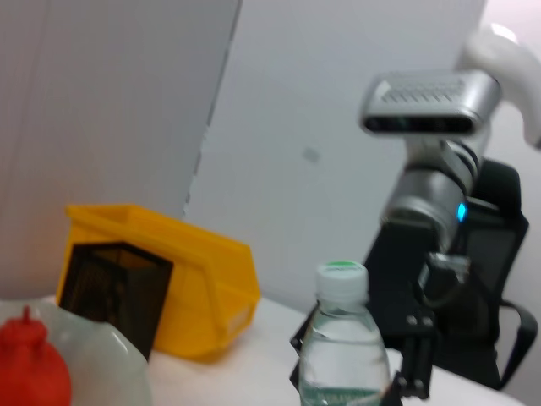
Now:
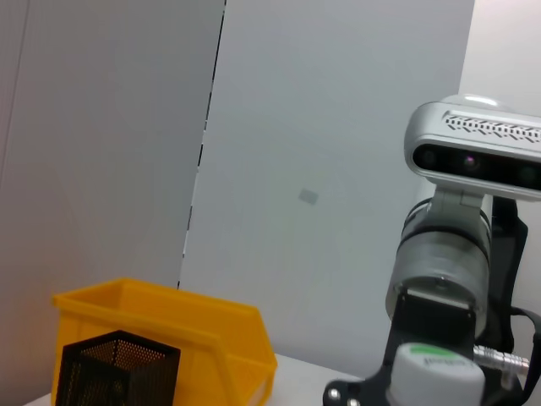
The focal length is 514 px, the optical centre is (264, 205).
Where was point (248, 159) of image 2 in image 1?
[258, 113]
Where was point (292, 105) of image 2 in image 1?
[306, 66]
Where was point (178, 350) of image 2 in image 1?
[172, 263]
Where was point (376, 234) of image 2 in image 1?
[370, 198]
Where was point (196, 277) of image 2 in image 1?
[197, 219]
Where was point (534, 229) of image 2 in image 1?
[533, 226]
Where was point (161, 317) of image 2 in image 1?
[161, 243]
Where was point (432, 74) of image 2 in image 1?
[443, 51]
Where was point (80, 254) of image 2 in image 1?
[93, 177]
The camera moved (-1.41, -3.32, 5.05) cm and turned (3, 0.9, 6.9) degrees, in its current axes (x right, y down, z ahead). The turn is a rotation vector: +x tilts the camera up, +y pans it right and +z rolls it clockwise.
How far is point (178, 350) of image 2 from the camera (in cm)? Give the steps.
In image 1: (172, 263)
Lens distortion: small
Without the rotation = (172, 263) rotated by (-3, -0.9, -6.9) degrees = (172, 302)
Parallax in y = 302 - 350 = -48 px
Pixels from centre = 302 - 205 = 97 px
Depth = (focal length * move down - pixels from centre * move ahead) / parallax = (514 * (-3.32) - 97 * 5.05) / (-48) = (-1706.48 - 489.85) / (-48) = -2196.33 / (-48) = 45.8 cm
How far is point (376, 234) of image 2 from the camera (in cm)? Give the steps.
In image 1: (370, 198)
Lens distortion: small
Without the rotation = (370, 198) rotated by (-3, -0.9, -6.9) degrees = (362, 213)
Parallax in y = 213 - 234 = -21 px
Pixels from centre = 213 - 205 = 8 px
Depth = (focal length * move down - pixels from centre * move ahead) / parallax = (514 * (-3.32) - 8 * 5.05) / (-21) = (-1706.48 - 40.4) / (-21) = -1746.88 / (-21) = 83.2 cm
